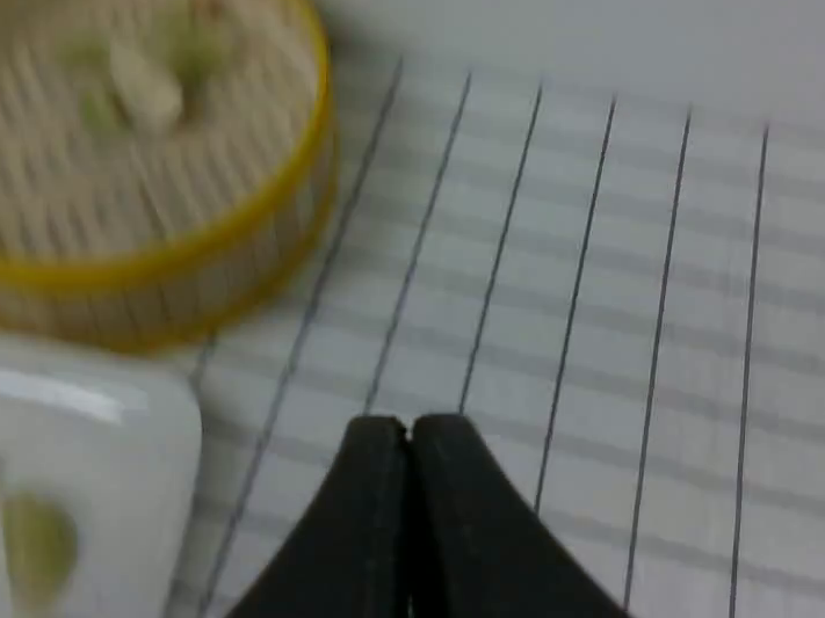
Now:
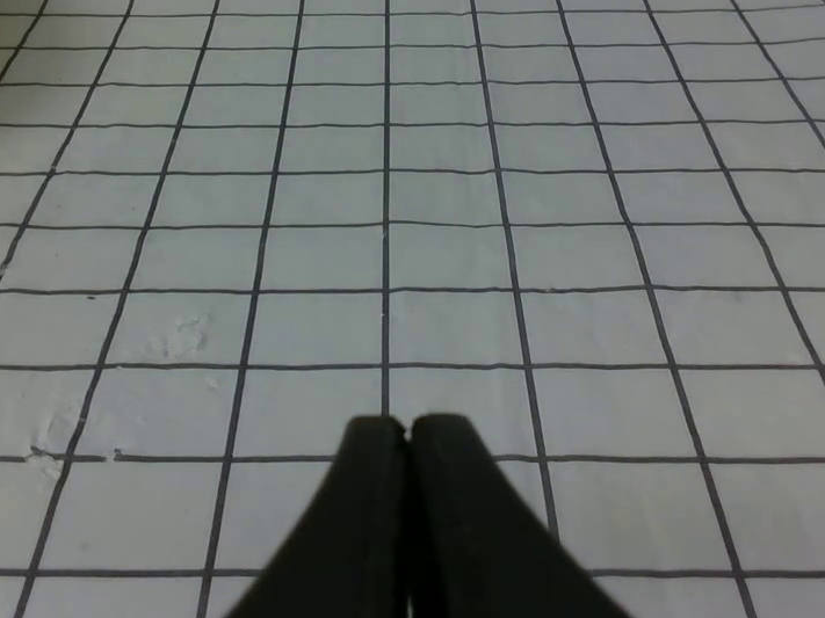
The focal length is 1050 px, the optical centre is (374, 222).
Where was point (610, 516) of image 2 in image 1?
out of view
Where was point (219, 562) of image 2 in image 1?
out of view
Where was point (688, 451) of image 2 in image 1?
out of view
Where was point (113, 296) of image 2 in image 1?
hidden
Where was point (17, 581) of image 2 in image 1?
out of view
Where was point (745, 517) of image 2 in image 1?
out of view
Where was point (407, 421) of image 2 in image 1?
on the gripper
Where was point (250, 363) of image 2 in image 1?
hidden
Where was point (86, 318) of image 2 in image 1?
hidden
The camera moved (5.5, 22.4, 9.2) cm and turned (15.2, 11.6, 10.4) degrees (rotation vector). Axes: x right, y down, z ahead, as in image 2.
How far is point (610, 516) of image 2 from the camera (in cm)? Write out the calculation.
Same point in image 1: out of view, so can't triangulate
Depth ~ 30.4 cm
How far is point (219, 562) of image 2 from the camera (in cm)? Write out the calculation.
Same point in image 1: out of view, so can't triangulate
Depth ~ 29.4 cm
